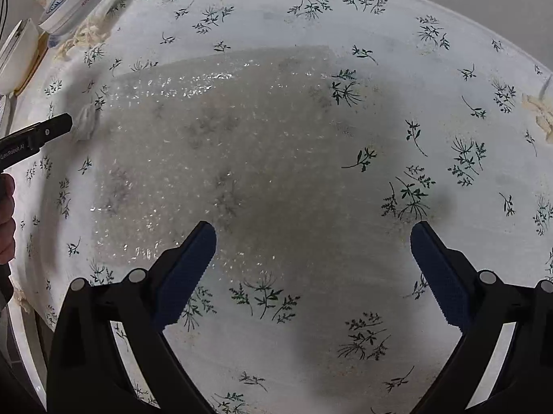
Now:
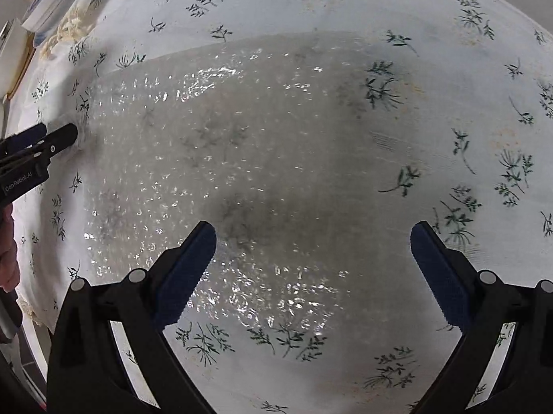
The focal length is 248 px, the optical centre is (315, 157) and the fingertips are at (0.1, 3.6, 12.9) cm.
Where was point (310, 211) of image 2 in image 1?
[286, 182]
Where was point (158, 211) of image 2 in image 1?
[162, 183]
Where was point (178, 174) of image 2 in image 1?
[181, 153]
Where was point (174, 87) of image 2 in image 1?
[183, 86]
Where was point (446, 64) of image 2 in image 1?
[402, 70]
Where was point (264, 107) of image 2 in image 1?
[252, 102]
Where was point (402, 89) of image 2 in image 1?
[362, 90]
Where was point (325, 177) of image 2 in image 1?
[297, 155]
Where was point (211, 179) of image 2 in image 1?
[208, 157]
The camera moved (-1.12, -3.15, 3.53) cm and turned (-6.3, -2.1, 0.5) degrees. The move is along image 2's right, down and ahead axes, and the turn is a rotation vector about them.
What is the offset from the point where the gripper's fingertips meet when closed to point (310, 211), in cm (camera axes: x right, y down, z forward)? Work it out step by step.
In image 1: (286, 182)
Lens distortion: small
With the camera's turn undone = (286, 182) rotated by (6.3, 2.1, -0.5) degrees = (295, 155)
Parallax in y = 155 − 211 = -56 px
Pixels from centre = 155 − 157 = -2 px
Depth = (focal length × move down − pixels from centre × move ahead) / parallax = (248 × (-3.15) − (-2) × 3.53) / (-56) = (-781.2 − (-7.06)) / (-56) = -774.14 / (-56) = 13.8 cm
Right of the camera = (x − centre x) × depth / focal length = (310 − 315) × 13.8 / 248 = -0.3 cm
Down from the camera = (y − centre y) × depth / focal length = (211 − 157) × 13.8 / 248 = 3.0 cm
From the fingertips = (right, down, depth) − fingertips = (-0.3, 3.0, 13.8) − (0.1, 3.6, 12.9) = (-0.4, -0.6, 0.9) cm
Between the fingers? maybe
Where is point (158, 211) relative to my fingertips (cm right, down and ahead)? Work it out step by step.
In image 1: (162, 183)
Lens distortion: too large to triangulate
Depth by eye ≈ 13.5 cm
Right of the camera ≈ -10.2 cm
Down from the camera ≈ 3.5 cm
From the fingertips = (right, down, depth) − fingertips = (-10.2, 3.5, 13.5) − (0.1, 3.6, 12.9) = (-10.3, -0.1, 0.6) cm
Between the fingers? no
